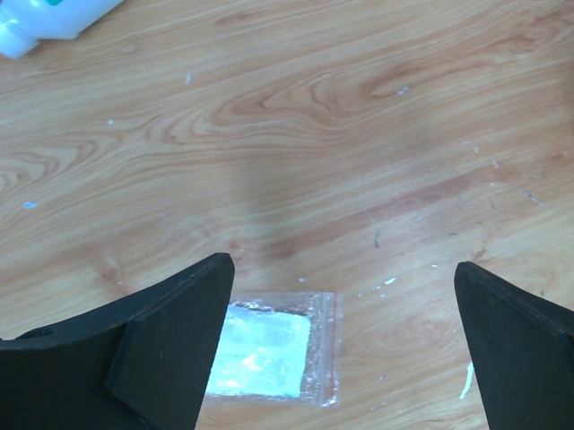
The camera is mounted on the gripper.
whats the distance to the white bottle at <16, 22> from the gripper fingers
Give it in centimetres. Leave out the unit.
26.8
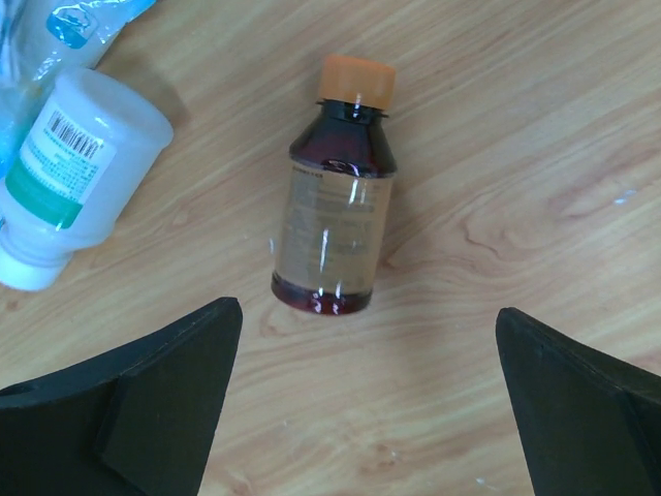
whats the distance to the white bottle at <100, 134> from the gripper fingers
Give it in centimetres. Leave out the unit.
12.1
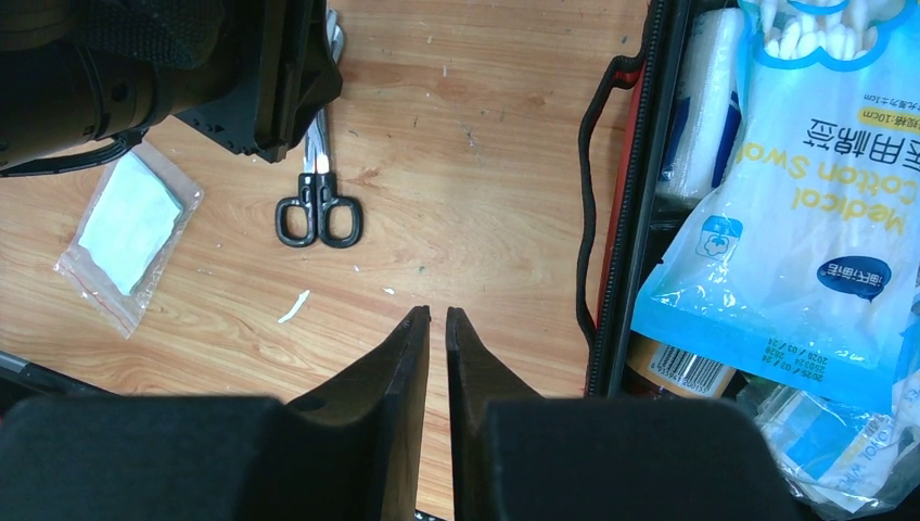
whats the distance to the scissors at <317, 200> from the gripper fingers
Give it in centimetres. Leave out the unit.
17.6
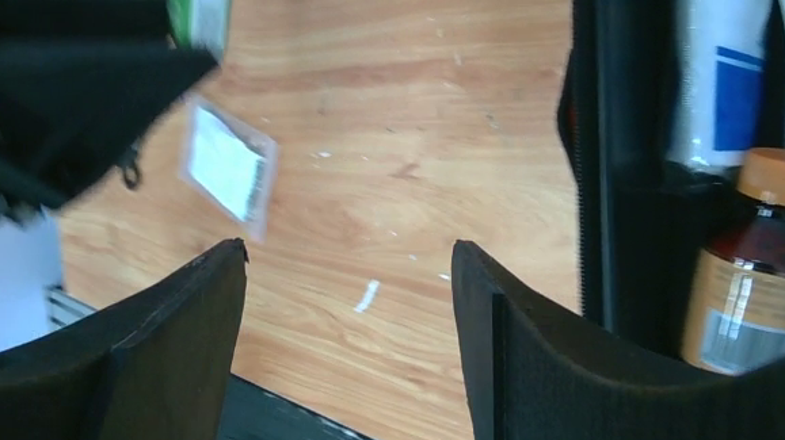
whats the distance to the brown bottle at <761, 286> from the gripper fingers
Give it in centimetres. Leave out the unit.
16.1
